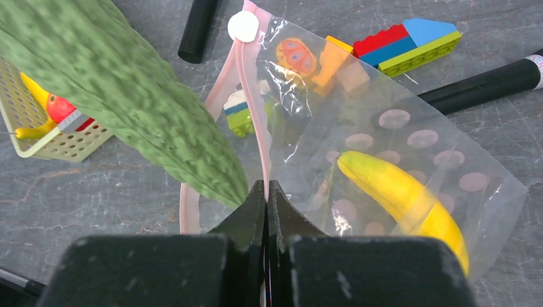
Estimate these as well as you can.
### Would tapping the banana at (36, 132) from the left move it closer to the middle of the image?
yes

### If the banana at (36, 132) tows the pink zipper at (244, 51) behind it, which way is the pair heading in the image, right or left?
left

